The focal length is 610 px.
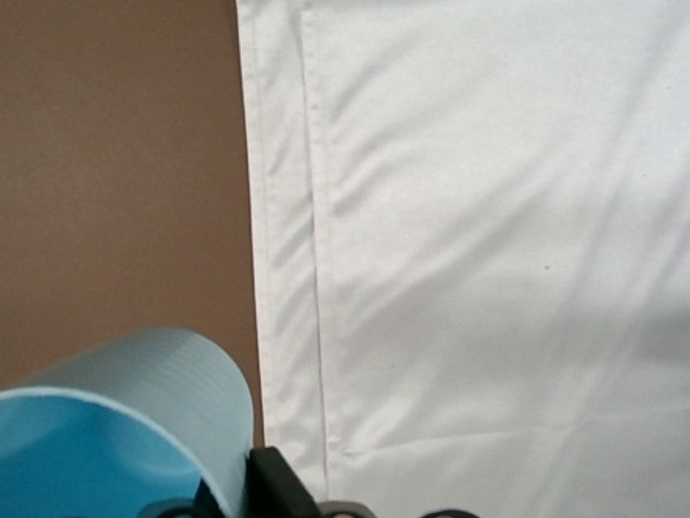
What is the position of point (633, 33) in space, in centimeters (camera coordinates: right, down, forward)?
(19.0, -15.0, 41.9)

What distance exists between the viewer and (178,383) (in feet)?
0.495

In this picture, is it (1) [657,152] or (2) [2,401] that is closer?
(2) [2,401]

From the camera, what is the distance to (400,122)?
0.410 m

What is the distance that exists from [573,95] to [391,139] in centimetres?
12.6

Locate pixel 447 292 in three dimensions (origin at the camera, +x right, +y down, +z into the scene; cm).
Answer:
(7.0, 2.3, 42.6)

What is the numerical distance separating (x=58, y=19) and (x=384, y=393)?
13.22 inches

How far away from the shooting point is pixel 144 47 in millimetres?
390

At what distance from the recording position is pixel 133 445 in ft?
0.666

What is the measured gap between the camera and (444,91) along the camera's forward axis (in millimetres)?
411

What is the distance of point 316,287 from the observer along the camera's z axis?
16.41 inches

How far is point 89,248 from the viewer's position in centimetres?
40.0

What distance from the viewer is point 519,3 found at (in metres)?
0.409

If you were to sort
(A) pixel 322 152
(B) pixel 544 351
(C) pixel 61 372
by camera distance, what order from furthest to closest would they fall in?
(B) pixel 544 351
(A) pixel 322 152
(C) pixel 61 372

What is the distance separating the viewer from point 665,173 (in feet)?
1.417

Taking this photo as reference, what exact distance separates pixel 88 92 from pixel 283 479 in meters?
0.337

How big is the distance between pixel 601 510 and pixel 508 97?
0.999ft

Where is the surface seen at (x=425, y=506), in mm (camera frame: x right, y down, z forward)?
(57, 179, 440)

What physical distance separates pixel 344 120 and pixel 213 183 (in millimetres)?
97

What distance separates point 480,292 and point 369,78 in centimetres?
16.4

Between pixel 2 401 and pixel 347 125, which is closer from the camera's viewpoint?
pixel 2 401

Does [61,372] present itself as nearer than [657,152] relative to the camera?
Yes

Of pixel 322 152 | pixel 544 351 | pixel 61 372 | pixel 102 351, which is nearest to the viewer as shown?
pixel 61 372
